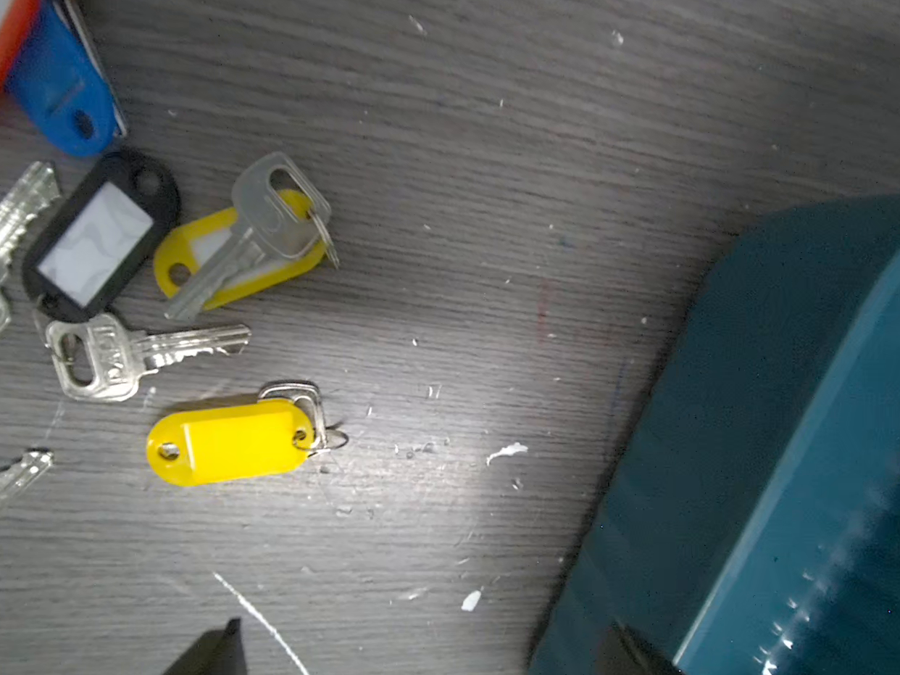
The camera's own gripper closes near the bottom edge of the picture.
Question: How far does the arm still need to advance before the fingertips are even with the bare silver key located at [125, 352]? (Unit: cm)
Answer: 6.5

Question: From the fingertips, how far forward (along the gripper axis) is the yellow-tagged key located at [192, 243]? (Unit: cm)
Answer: 7.4

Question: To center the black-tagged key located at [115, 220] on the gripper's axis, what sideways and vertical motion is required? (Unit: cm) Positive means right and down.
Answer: (-7.6, -6.7)

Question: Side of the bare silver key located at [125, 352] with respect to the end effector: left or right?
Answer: left

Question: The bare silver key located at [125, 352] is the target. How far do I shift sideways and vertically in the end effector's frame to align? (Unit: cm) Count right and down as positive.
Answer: (-8.1, -3.4)

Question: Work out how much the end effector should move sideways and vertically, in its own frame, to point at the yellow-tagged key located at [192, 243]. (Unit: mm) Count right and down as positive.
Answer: (-59, -60)

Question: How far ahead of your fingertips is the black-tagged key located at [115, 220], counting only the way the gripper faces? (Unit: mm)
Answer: 69

